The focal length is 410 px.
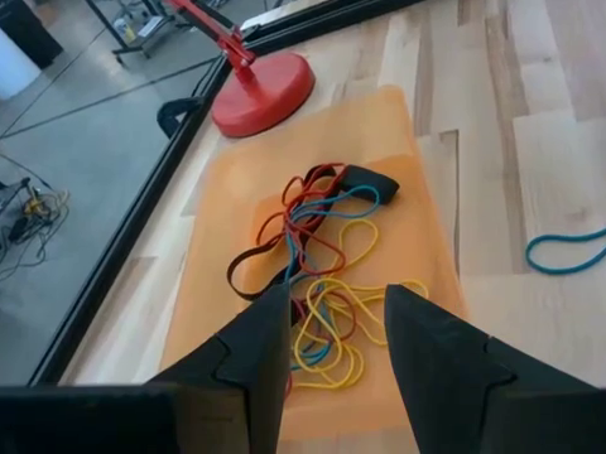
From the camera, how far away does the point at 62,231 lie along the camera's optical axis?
2.527 meters

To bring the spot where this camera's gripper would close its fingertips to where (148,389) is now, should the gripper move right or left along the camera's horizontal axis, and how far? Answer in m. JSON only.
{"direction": "left", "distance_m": 0.023}

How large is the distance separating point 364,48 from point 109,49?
4.951 m

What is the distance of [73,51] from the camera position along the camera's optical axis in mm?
5117

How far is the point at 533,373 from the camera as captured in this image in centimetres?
6.1

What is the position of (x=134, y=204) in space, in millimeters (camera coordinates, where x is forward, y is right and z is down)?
(503, -208, -27)

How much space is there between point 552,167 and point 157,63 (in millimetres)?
3998

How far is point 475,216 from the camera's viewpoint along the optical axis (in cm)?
30.4

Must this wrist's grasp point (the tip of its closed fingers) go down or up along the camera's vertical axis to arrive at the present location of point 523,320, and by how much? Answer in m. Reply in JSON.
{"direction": "down", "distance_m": 0.036}

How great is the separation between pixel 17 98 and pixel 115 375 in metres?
6.004

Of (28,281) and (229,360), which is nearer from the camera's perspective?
(229,360)

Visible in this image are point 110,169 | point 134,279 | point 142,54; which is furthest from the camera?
point 142,54

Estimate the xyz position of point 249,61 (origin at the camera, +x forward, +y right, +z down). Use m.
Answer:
(0.516, -0.068, -0.209)

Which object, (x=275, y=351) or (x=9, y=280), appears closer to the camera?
(x=275, y=351)

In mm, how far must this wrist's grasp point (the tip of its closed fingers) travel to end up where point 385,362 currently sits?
172

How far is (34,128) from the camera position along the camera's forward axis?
4033 millimetres

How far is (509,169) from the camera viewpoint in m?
0.316

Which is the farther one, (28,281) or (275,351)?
(28,281)

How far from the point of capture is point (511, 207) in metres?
0.295

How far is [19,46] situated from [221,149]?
5.130 m

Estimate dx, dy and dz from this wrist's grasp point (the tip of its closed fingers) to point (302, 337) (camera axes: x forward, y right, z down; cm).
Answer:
(18.7, -1.0, 6.0)

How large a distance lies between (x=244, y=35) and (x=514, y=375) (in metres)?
0.734

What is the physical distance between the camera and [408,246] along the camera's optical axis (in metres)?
0.311

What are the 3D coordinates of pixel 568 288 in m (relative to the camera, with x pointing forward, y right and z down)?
(0.243, 0.159, 0.037)

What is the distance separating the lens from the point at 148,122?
9.779 feet

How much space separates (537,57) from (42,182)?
3.545 metres

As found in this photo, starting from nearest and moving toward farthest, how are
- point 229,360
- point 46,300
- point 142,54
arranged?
point 229,360 < point 46,300 < point 142,54
